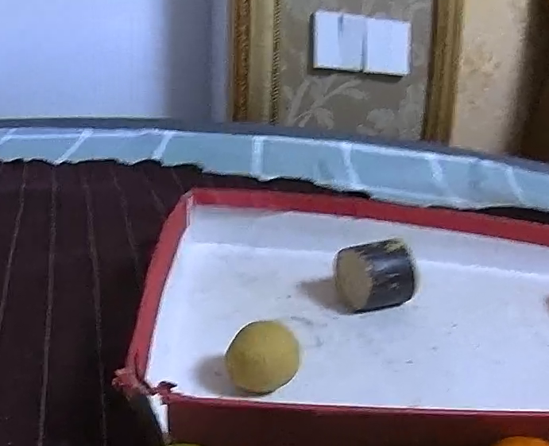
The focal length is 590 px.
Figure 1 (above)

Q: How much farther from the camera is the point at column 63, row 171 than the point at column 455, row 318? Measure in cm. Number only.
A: 16.5
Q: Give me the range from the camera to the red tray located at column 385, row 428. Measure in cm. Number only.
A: 18.8
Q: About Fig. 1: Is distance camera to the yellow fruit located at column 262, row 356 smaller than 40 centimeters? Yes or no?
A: yes
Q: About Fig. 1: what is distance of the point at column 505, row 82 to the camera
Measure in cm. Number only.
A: 110.5
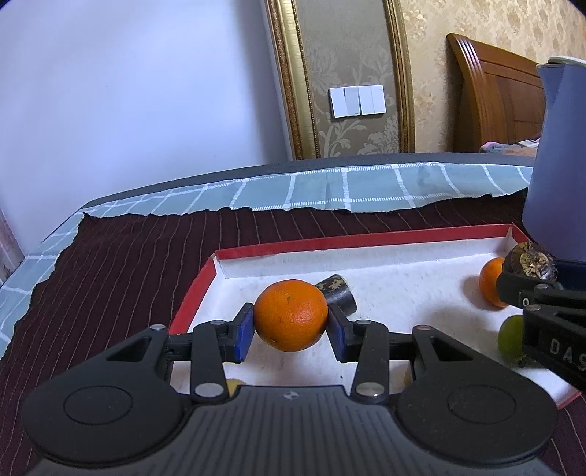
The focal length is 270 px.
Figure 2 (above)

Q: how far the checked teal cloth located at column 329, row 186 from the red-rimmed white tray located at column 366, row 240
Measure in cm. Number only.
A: 20.3
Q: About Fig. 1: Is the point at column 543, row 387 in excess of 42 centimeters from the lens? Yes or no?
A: no
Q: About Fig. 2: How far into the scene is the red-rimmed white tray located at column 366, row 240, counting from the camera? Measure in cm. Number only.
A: 24.3
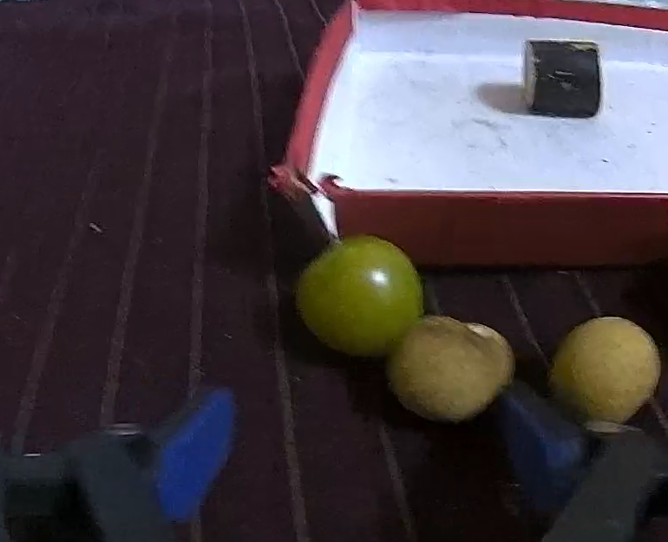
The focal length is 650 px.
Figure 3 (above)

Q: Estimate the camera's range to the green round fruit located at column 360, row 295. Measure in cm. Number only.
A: 16.8
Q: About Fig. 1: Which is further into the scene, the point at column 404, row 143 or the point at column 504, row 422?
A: point at column 404, row 143
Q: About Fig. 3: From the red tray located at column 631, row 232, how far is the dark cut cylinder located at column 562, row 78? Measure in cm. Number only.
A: 11.2
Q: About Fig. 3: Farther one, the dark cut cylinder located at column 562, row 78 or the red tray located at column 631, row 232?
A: dark cut cylinder
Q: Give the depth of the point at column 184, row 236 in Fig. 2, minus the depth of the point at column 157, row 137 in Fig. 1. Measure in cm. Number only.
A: -23.8
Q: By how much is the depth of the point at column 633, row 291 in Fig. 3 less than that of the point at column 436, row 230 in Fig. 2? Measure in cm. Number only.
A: 4.1
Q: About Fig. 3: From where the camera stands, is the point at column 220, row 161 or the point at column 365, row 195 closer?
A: point at column 365, row 195
